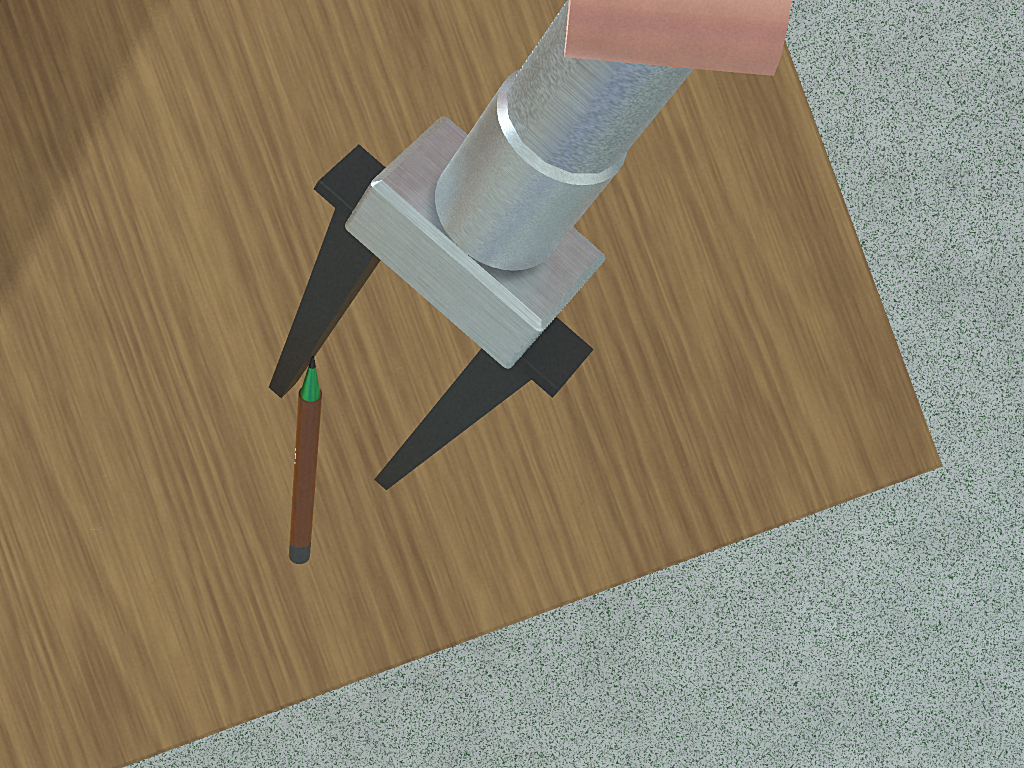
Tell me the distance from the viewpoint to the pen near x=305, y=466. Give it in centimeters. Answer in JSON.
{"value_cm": 74.1}

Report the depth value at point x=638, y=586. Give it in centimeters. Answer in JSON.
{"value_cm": 169.5}

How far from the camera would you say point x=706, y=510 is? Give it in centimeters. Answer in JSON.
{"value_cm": 86.0}

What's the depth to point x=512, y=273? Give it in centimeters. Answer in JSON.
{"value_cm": 58.6}

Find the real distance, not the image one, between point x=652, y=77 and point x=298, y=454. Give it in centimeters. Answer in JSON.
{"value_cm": 28.8}

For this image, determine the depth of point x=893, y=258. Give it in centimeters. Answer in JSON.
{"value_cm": 170.0}

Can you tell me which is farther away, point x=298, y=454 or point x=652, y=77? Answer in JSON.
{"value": "point x=298, y=454"}

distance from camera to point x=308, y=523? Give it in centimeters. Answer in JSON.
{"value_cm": 77.2}

